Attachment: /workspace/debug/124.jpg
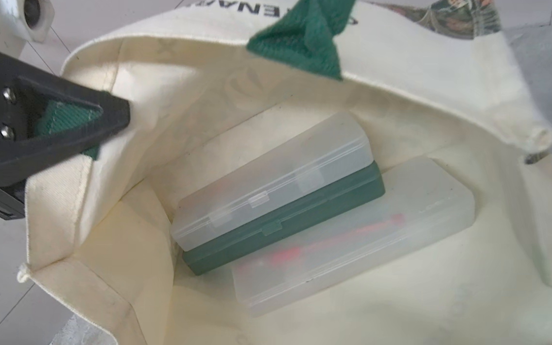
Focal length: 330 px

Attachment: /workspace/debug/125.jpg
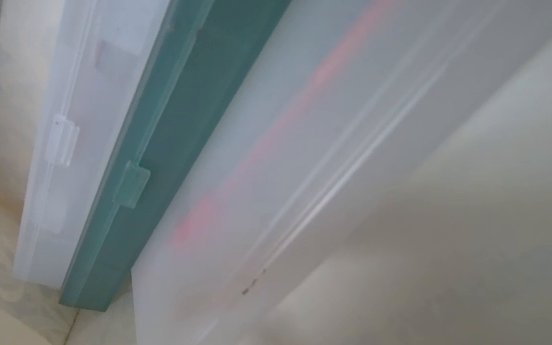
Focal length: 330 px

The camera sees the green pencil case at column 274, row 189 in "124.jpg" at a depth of 303 mm.
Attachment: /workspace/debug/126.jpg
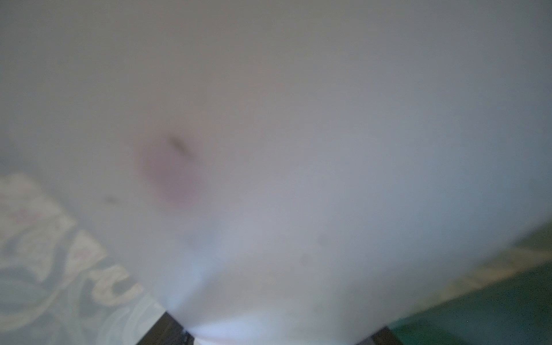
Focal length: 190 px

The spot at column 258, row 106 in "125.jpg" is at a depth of 92 mm.
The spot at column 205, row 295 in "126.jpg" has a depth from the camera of 66 mm.
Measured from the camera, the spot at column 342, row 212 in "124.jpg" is 322 mm away.
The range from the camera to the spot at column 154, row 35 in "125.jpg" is 91 mm.
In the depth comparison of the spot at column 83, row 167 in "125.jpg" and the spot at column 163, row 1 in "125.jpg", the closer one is the spot at column 163, row 1 in "125.jpg".
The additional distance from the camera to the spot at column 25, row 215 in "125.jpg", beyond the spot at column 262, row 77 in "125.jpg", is 23 mm.
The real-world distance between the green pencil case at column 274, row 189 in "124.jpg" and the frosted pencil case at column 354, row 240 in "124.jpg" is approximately 80 mm.
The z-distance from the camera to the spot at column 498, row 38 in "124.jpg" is 218 mm.
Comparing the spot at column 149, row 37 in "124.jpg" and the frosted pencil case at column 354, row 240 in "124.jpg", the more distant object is the frosted pencil case at column 354, row 240 in "124.jpg".
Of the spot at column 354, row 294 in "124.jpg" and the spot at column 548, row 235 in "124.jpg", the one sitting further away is the spot at column 354, row 294 in "124.jpg".
